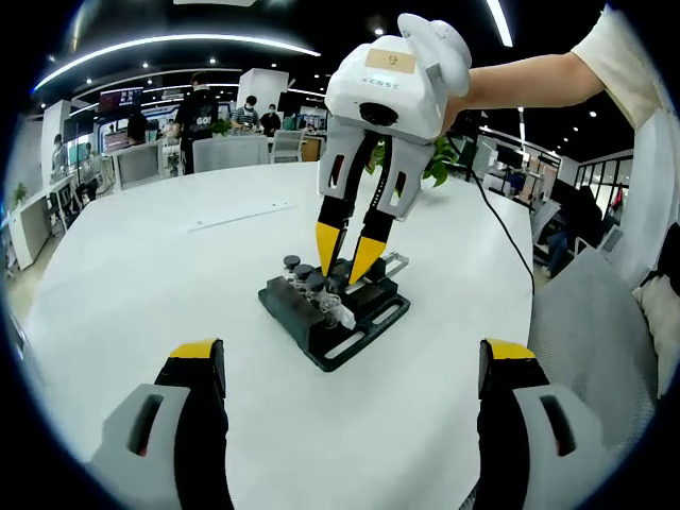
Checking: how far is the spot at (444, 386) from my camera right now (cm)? Looks like 18.6 cm.
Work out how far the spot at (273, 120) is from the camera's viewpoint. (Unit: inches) Close to 141.1 in.
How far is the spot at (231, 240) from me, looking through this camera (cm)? Estimated at 38.2 cm.
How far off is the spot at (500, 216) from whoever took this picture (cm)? About 87.7 cm from the camera.
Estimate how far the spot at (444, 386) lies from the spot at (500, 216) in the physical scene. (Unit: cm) Estimated: 97.2 cm.
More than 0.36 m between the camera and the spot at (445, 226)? yes
